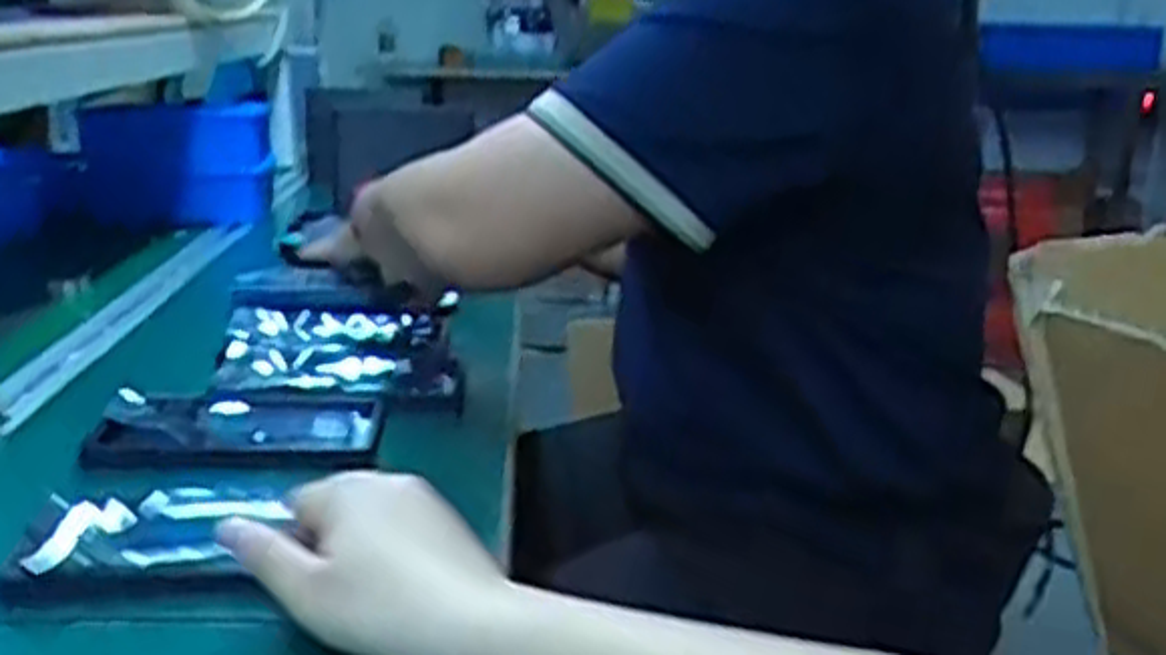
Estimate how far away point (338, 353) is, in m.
0.881
